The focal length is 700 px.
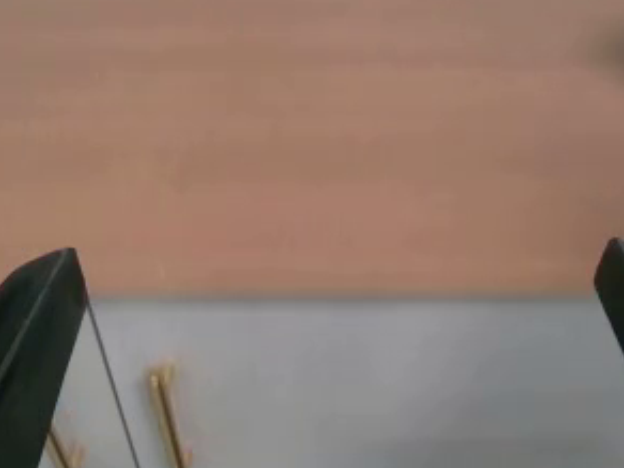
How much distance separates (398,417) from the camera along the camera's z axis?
0.471 m

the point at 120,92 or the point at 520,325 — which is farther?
the point at 120,92

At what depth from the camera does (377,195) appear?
41.6cm

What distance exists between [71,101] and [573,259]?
36.0 cm

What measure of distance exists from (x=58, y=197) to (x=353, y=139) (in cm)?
19.0

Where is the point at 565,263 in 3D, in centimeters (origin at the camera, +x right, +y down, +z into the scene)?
(13.3, 1.6, 37.0)

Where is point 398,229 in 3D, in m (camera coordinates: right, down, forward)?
(0.047, -0.002, 0.390)

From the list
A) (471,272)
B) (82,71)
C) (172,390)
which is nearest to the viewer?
(471,272)

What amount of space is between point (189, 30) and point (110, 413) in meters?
0.333

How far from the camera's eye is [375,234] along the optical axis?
0.387 metres

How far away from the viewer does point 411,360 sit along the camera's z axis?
42.6cm

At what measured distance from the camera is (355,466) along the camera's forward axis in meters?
0.517

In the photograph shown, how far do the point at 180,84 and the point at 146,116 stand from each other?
52mm

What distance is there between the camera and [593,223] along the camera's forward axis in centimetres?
39.7

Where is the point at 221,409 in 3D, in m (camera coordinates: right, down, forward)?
(-0.062, 0.118, 0.462)

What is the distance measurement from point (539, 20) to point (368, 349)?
0.380 m

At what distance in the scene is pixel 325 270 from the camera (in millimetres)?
363

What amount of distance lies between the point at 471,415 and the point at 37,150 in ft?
1.113

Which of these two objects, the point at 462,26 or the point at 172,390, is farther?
the point at 462,26

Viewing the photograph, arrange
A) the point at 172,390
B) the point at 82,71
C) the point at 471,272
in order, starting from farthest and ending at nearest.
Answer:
the point at 82,71 > the point at 172,390 > the point at 471,272

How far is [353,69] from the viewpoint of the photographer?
0.552 m

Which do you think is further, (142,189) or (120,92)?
(120,92)

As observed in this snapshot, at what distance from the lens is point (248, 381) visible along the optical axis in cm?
44.1
